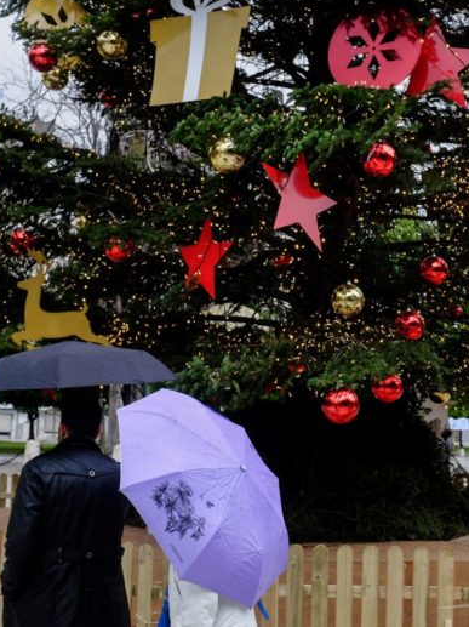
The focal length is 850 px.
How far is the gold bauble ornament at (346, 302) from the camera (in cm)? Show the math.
Opposite edges: (348, 282), (348, 318)
Real size ~ 27.3 cm
Apparent size = 318 - 282 = 36 px
Distance from the camera = focal length * real size / apparent size = 850 * 27.3 / 36 = 644.6 cm
